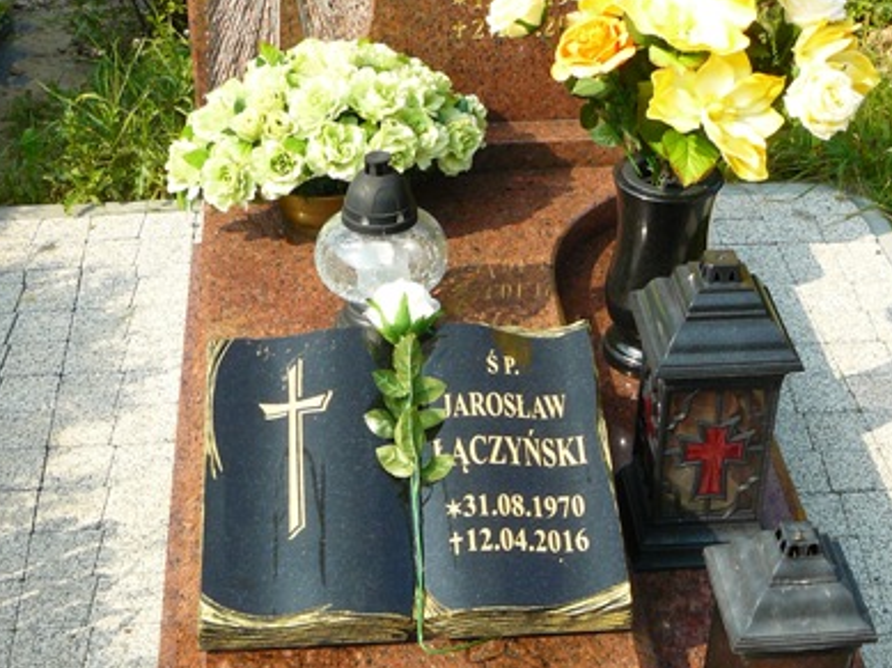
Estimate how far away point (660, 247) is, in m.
2.120
